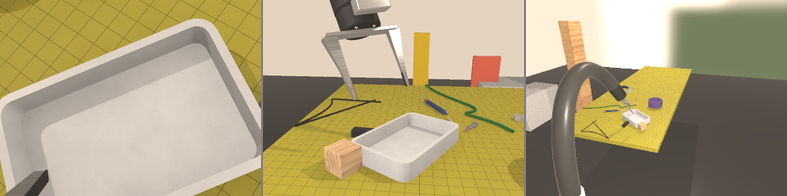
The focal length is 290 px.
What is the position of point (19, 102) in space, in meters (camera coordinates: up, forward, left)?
(-0.003, 0.233, 0.086)

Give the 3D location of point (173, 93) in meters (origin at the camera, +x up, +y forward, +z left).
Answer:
(0.003, 0.234, -0.035)

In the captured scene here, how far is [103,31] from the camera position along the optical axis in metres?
0.267

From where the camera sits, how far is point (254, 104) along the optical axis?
0.193 metres

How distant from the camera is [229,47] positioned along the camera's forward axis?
240mm

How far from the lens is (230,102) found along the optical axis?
22.3 cm

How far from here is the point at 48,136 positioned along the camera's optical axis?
0.797 feet

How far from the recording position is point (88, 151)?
0.233m

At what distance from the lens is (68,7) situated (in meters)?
0.281

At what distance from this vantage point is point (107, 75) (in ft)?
0.799

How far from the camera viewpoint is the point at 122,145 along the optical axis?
22.9cm
